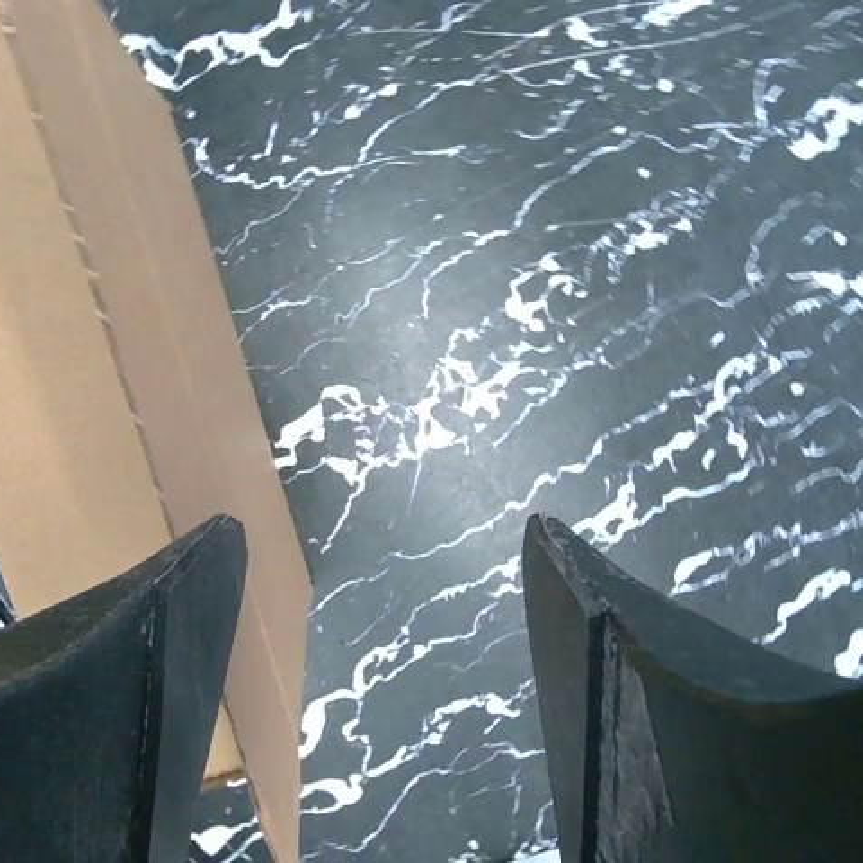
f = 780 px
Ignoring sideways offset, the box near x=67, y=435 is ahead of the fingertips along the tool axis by 3.3 cm.
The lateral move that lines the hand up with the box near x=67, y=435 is 7.2 cm left.
